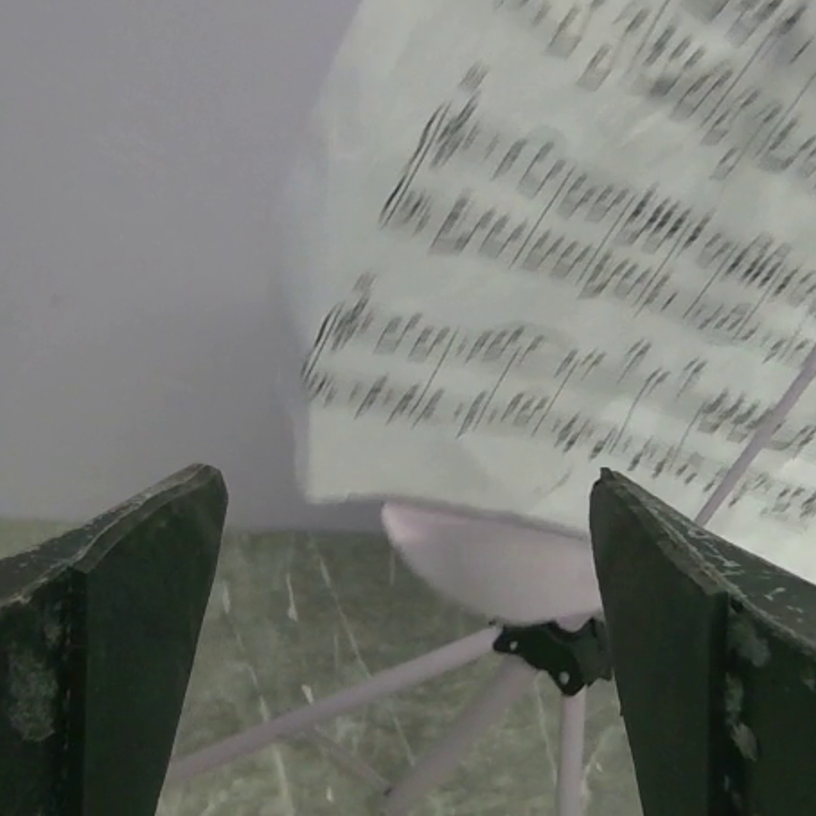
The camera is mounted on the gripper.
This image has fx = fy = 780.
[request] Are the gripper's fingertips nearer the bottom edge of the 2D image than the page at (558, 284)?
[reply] Yes
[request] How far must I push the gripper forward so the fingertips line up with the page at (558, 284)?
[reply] About 45mm
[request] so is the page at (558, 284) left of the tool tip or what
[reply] No
